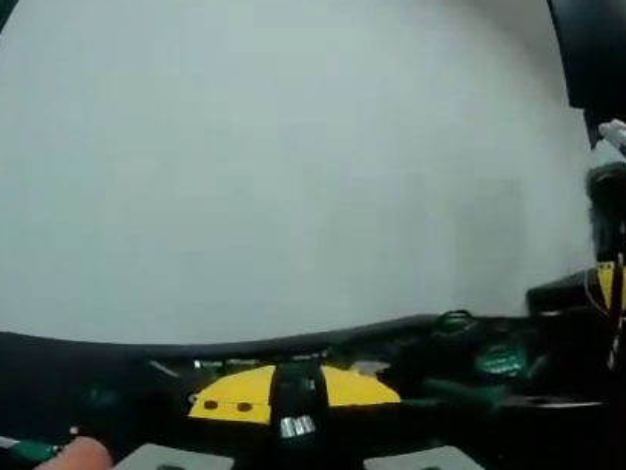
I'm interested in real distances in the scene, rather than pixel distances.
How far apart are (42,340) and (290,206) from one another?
0.600 m

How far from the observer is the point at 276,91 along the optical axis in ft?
2.408

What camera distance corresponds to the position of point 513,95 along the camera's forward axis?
1348 millimetres

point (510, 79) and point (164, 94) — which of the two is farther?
point (510, 79)

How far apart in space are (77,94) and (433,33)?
1299mm

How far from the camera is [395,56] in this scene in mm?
961

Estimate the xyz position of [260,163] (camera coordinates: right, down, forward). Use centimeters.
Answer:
(-11.6, -15.6, 69.5)

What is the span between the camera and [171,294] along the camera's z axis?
0.579 m

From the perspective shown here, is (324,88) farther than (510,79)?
No

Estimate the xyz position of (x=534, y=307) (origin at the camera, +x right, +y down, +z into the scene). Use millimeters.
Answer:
(978, 330, 1166)

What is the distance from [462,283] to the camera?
973mm

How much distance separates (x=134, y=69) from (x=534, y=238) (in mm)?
1623

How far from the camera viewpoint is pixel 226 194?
0.653 metres

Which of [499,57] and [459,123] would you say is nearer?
[459,123]

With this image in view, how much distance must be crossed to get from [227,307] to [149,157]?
1.128 feet

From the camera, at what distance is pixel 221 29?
0.680 metres

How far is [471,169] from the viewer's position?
106.2 cm
